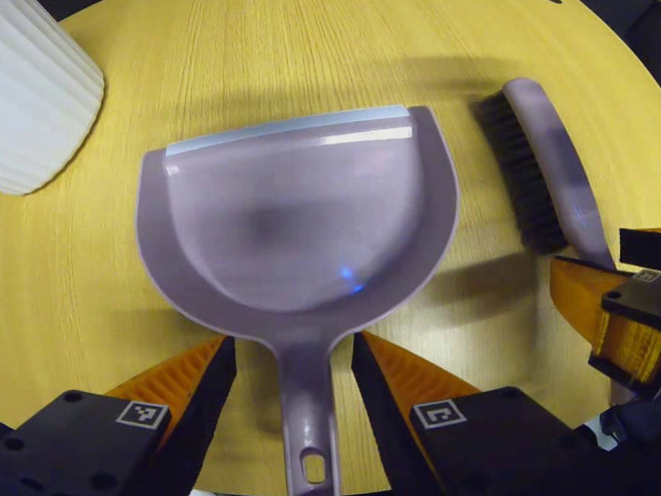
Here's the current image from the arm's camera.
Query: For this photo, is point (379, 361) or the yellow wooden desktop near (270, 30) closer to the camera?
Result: Point (379, 361).
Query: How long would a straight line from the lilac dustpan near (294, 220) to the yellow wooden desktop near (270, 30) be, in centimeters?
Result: 19.8cm.
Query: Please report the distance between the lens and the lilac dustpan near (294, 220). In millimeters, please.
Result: 187mm.
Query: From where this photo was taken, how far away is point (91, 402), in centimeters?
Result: 6.8cm.
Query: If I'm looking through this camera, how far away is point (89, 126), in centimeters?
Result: 20.1cm.
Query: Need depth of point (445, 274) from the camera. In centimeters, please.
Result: 19.5cm.
